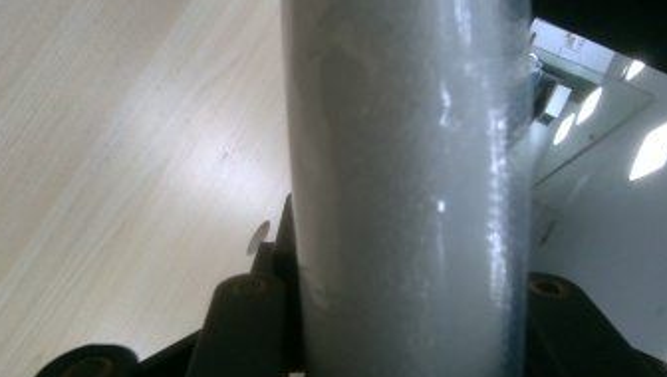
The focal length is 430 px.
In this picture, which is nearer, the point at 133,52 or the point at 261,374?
the point at 261,374

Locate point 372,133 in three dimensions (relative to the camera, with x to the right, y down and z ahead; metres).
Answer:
(0.005, -0.007, 0.059)

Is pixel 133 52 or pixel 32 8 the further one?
pixel 133 52

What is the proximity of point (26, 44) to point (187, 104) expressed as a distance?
0.115 metres

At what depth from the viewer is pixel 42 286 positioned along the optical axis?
239mm

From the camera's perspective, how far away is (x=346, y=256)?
62 millimetres

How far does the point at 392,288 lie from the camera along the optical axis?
6.0cm

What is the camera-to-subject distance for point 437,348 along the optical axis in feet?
0.201

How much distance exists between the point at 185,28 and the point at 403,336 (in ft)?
0.805

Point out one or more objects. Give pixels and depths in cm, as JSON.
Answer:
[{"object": "bag", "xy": [409, 181], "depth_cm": 5.9}]

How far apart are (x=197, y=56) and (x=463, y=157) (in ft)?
0.829

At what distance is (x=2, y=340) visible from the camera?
23.0 cm

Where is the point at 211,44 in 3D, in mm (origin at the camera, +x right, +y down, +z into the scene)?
(-80, -94, 282)

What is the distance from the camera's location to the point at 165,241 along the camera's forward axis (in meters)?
0.330

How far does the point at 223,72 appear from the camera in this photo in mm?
304

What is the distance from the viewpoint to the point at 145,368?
0.218 feet

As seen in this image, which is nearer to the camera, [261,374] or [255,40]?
[261,374]

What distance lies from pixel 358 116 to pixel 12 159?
19.9 cm
